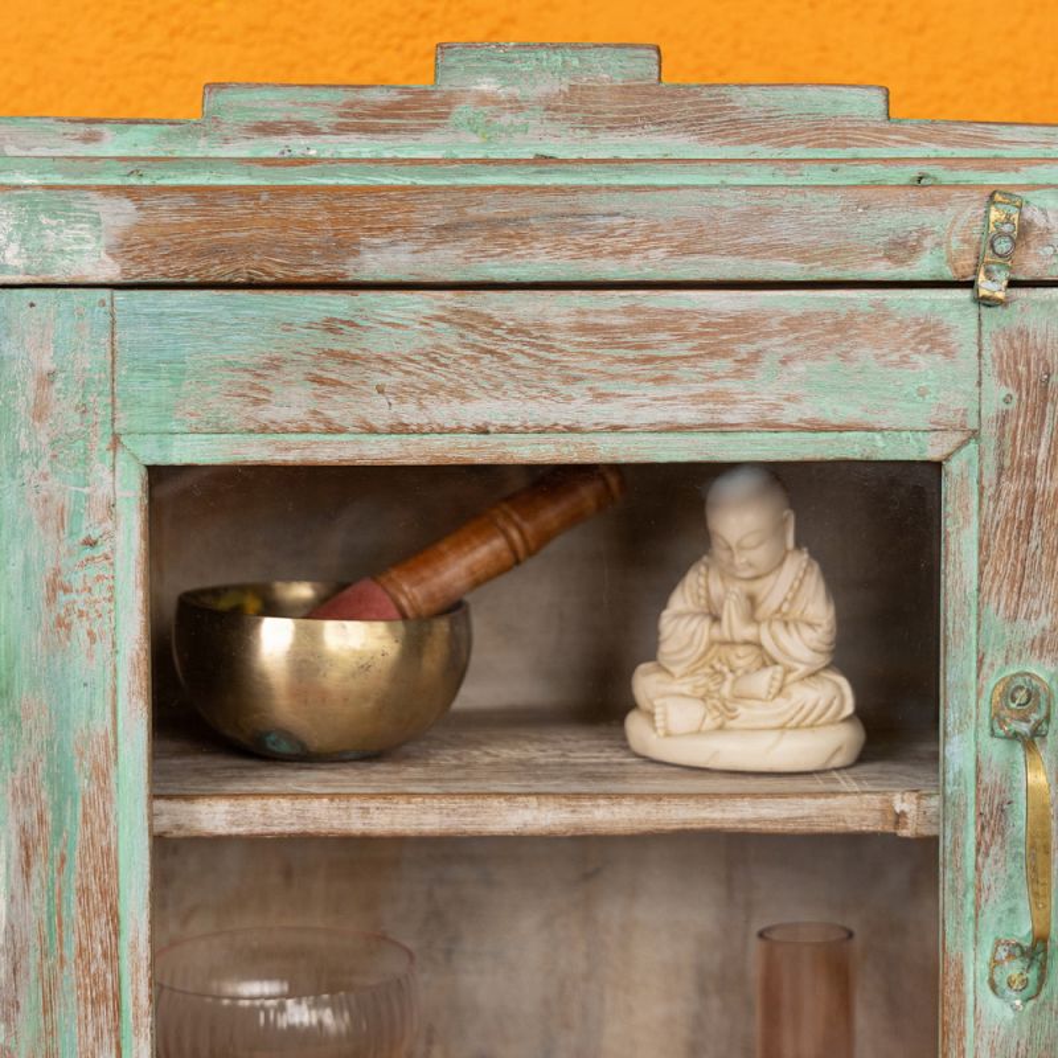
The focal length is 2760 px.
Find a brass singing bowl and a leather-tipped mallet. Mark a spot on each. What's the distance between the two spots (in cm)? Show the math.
Brass singing bowl: at (314, 671), depth ~ 114.5 cm
Leather-tipped mallet: at (480, 546), depth ~ 115.2 cm
Gap across the image ~ 8.6 cm
Depth gap = 115.2 - 114.5 = 0.7 cm
Distance = sqrt(gap across the image**2 + depth gap**2) = sqrt(8.6**2 + 0.7**2) = 8.6 cm
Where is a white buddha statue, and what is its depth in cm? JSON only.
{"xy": [746, 650], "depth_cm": 116.3}
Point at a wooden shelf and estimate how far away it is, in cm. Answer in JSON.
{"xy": [529, 790], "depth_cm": 110.9}
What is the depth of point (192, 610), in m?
1.13
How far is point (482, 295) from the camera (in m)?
1.06
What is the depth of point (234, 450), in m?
1.06
